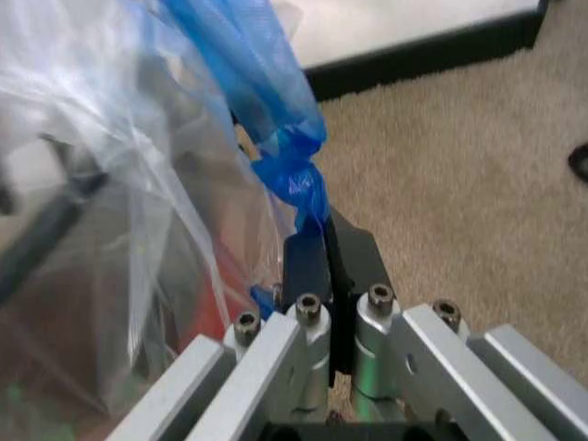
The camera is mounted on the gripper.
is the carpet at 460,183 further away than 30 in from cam nope
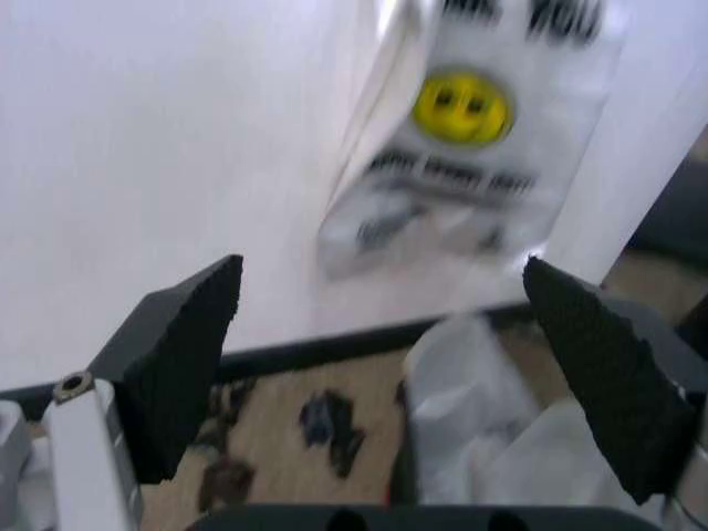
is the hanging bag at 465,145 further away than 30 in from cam nope
